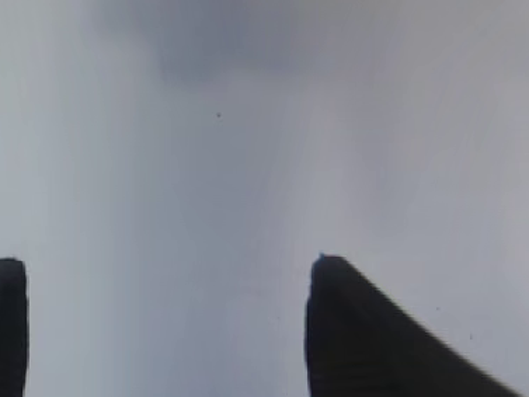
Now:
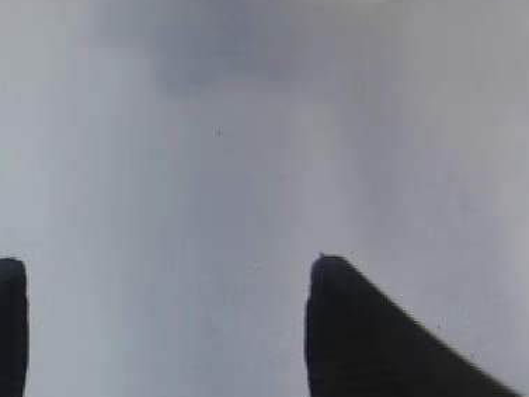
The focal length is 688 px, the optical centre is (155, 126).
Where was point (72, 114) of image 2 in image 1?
[71, 97]
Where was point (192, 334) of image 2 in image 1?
[193, 317]
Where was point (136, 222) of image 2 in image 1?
[137, 205]
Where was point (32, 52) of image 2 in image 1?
[31, 35]
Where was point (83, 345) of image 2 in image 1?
[84, 328]
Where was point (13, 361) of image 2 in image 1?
on the gripper
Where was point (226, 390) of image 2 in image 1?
[227, 372]
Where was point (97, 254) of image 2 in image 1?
[98, 238]
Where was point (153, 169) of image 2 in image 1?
[153, 152]
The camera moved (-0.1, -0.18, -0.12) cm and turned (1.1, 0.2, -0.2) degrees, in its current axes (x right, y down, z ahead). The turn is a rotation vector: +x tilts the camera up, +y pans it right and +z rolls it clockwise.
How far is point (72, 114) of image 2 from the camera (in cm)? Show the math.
Same point in image 1: (71, 97)
Lens distortion: small
Corrected for the turn = (71, 97) rotated by (-1.1, -0.2, 0.2) degrees = (69, 110)
Shift in y = 110 - 114 = -4 px, too small to triangulate
Depth by eye: about 29.5 cm
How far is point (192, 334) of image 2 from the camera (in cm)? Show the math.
Same point in image 1: (193, 317)
Lens distortion: small
Corrected for the turn = (193, 317) rotated by (-1.1, -0.2, 0.2) degrees = (190, 331)
Shift in y = 331 - 334 = -3 px, too small to triangulate
Depth by eye: about 30.5 cm
